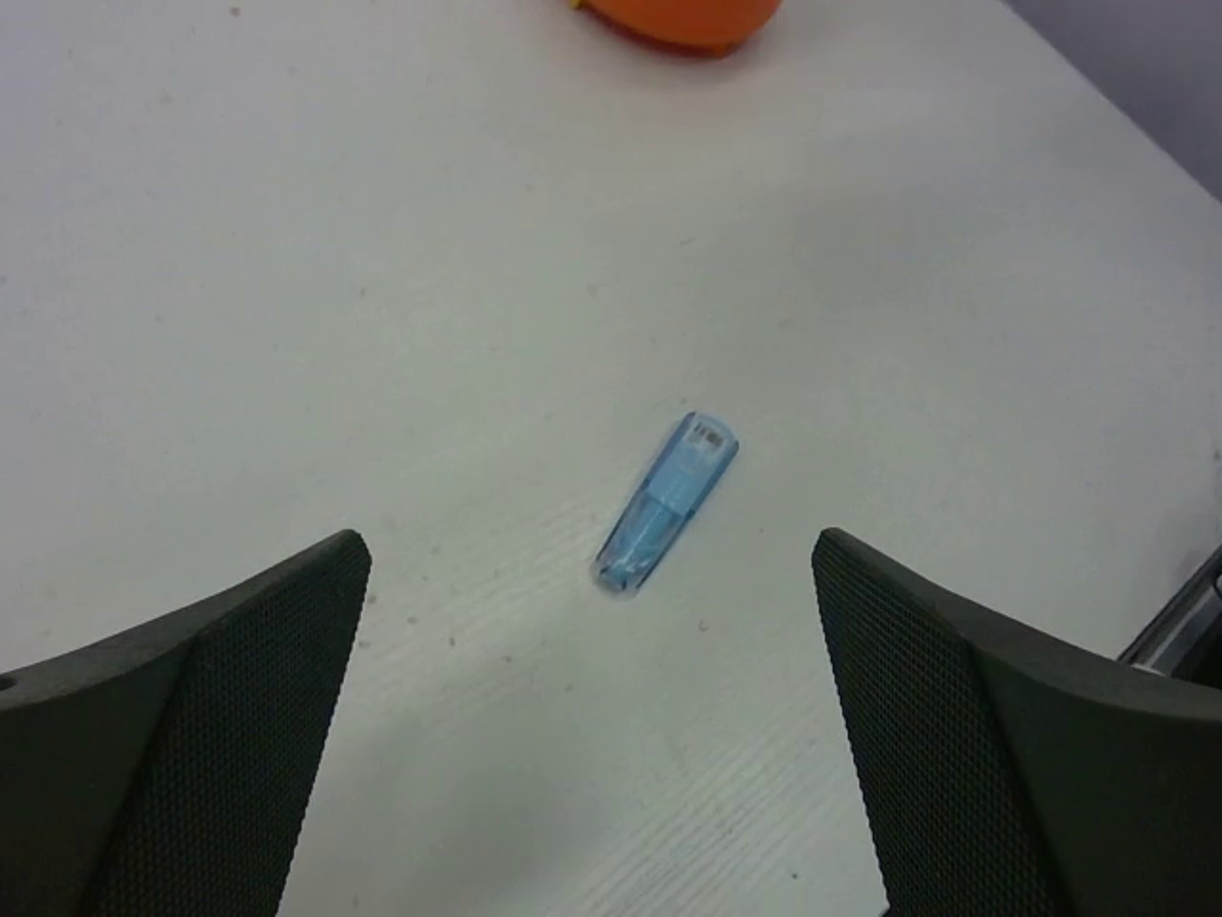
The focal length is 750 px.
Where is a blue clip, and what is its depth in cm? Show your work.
Location: (665, 503)
Edges: (637, 487), (688, 521)
Apparent size = sqrt((688 - 637)^2 + (521 - 487)^2) = 61 px
True size ≈ 2.4 cm
Distance from the camera = focal length * true size / apparent size = 750 * 2.4 / 61 = 29.5 cm
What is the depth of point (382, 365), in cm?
30.2
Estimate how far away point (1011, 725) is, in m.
0.077
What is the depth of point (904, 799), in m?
0.107
